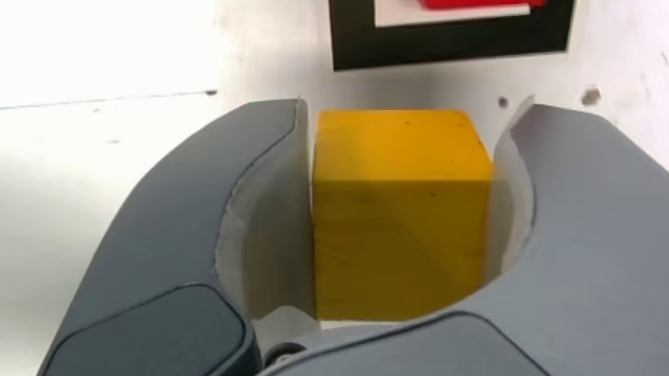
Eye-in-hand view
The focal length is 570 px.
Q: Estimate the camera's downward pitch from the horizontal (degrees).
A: 54
